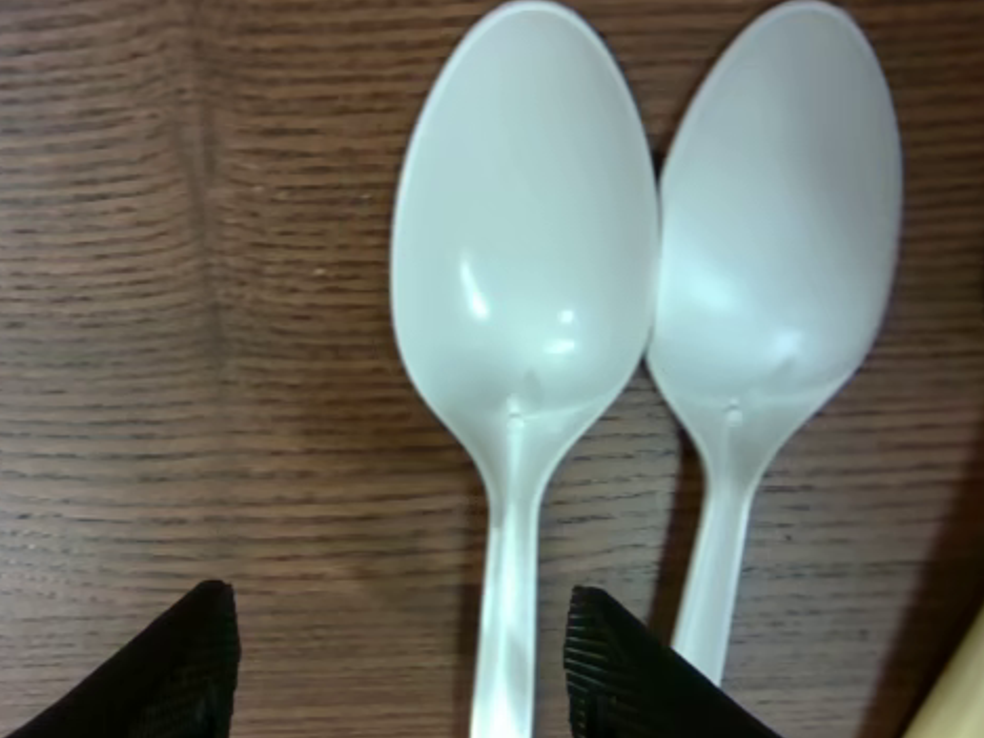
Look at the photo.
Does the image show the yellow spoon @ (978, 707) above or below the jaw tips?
In the image, the yellow spoon @ (978, 707) is below the jaw tips.

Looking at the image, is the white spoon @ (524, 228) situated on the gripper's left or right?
The white spoon @ (524, 228)? right.

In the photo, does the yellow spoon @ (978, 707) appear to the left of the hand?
nope

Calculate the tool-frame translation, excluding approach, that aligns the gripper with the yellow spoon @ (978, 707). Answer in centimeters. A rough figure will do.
The gripper should go 11cm to the right and 4cm down.

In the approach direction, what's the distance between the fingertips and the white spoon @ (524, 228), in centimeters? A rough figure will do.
Roughly 2cm.

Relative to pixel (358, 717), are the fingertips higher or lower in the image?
In the image, the fingertips appear higher than pixel (358, 717).

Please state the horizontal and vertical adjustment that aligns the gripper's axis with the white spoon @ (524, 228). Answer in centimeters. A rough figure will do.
The in-plane displacement from the gripper axis to the white spoon @ (524, 228) amounts to 2cm to the right and 5cm up.

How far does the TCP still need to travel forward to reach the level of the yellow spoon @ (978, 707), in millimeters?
Close to 17mm.

